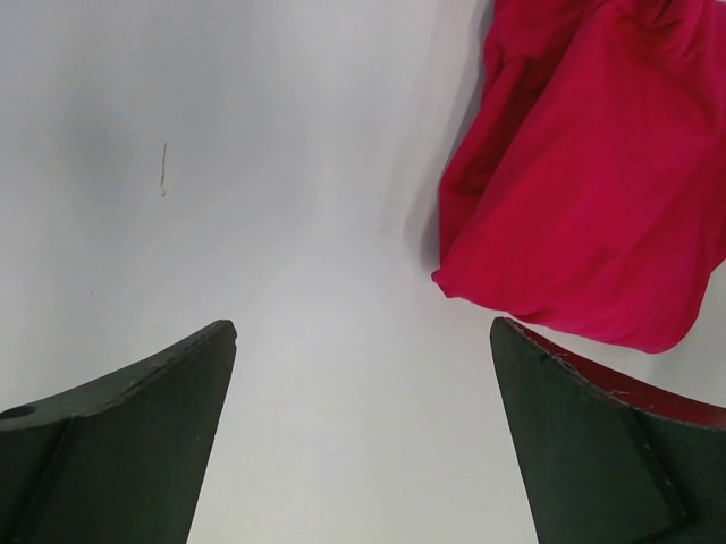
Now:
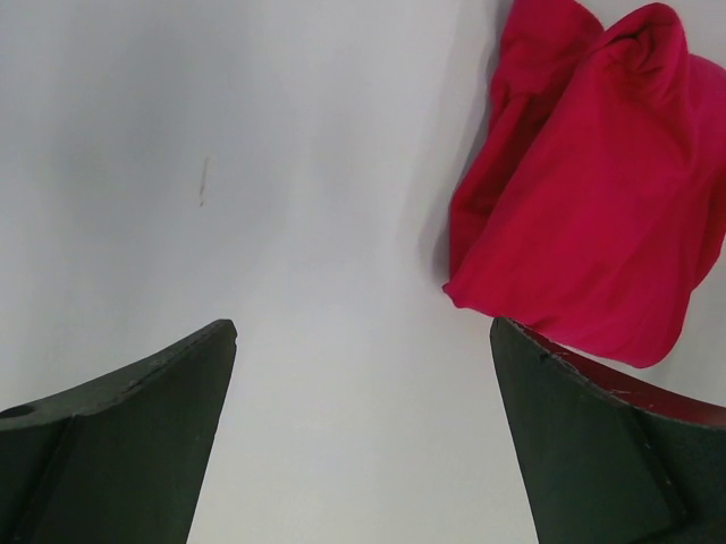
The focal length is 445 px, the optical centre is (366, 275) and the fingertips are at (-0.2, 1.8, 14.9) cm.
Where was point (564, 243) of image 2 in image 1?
[564, 227]
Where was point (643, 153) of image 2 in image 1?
[659, 121]
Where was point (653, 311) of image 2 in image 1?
[667, 295]
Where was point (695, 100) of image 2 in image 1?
[720, 59]
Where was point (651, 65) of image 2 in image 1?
[669, 18]
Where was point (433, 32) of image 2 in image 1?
out of view
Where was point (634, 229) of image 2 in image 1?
[646, 207]
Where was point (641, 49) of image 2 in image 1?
[656, 1]
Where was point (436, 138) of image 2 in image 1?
[421, 112]
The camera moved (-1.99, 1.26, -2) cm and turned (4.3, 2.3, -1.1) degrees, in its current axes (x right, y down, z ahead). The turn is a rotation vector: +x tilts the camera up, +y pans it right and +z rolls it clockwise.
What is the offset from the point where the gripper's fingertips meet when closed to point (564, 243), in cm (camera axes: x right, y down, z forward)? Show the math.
Same point in image 1: (564, 227)
Lens distortion: small
Corrected for the turn = (564, 227) rotated by (-4.3, -2.3, 1.1) degrees = (543, 265)
Shift in y = 265 - 243 = 22 px
Pixels from centre = 265 - 275 = -10 px
Depth = (focal length * move down - pixels from centre * move ahead) / shift = (445 * 1.26 - (-10) * (-2)) / 22 = (560.7 - 20) / 22 = 540.7 / 22 = 24.6 cm
Right of the camera = (x - centre x) * depth / focal length = (564 - 366) * 24.6 / 445 = 10.9 cm
Down from the camera = (y - centre y) * depth / focal length = (243 - 275) * 24.6 / 445 = -1.8 cm
Offset = (right, down, depth) - fingertips = (10.9, -1.8, 24.6) - (-0.2, 1.8, 14.9) = (11.1, -3.6, 9.7) cm
Between the fingers? no
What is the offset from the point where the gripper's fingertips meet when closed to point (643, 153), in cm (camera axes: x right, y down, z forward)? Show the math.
Same point in image 1: (659, 121)
Lens distortion: small
Corrected for the turn = (659, 121) rotated by (-4.3, -2.3, 1.1) degrees = (630, 166)
Shift in x = 630 - 643 = -13 px
Pixels from centre = 630 - 366 = 264 px
Depth = (focal length * move right - pixels from centre * move ahead) / shift = (445 * (-1.99) - 264 * (-2)) / (-13) = (-885.55 - (-528)) / (-13) = -357.55 / (-13) = 27.5 cm
Right of the camera ~ 17.3 cm
Down from the camera ~ -7.7 cm
Offset = (right, down, depth) - fingertips = (17.3, -7.7, 27.5) - (-0.2, 1.8, 14.9) = (17.5, -9.5, 12.6) cm
Between the fingers? no
